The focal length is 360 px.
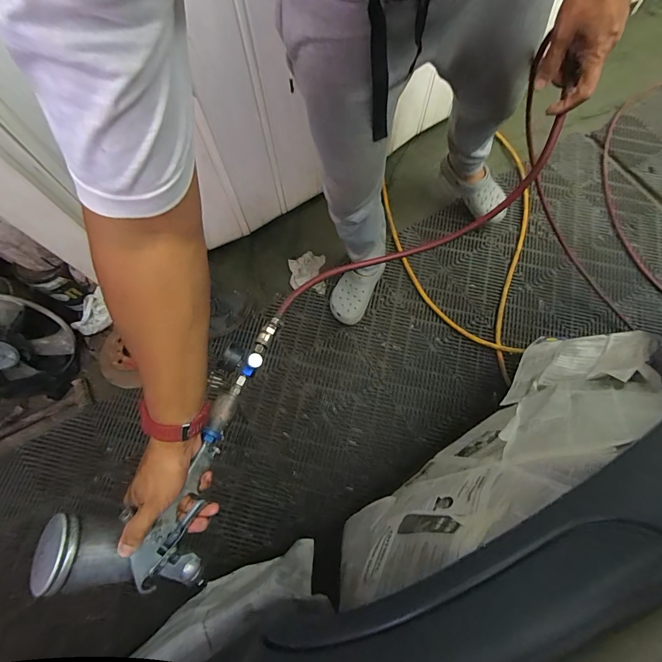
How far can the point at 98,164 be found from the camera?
236mm

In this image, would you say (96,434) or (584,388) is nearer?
(584,388)

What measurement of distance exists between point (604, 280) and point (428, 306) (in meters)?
0.610

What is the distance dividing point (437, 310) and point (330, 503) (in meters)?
0.678

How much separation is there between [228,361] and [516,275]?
108.0 cm

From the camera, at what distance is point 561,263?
1236mm

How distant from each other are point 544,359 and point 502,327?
31.1 centimetres

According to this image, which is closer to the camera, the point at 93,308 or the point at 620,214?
the point at 93,308

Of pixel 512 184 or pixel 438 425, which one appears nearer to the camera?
pixel 438 425

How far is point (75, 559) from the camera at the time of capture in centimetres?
38.7

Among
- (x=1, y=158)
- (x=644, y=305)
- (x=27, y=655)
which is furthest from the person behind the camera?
(x=644, y=305)

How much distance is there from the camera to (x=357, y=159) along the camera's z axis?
65.6cm

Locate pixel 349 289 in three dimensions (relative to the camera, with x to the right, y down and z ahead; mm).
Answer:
(60, -133, 1153)

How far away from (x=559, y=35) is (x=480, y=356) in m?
0.852

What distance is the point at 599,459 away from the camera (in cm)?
41.7

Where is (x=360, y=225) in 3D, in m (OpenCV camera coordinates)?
(0.070, -0.256, 0.871)

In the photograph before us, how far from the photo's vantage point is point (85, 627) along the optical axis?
900mm

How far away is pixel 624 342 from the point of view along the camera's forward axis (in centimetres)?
73.3

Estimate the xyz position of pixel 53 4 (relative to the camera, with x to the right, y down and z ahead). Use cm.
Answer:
(-12.8, -15.1, 16.6)

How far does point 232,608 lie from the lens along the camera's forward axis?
27.45 inches

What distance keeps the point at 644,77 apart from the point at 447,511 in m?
1.903

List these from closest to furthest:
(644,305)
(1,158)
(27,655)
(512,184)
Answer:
1. (1,158)
2. (27,655)
3. (644,305)
4. (512,184)

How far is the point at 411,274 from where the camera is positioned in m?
1.230
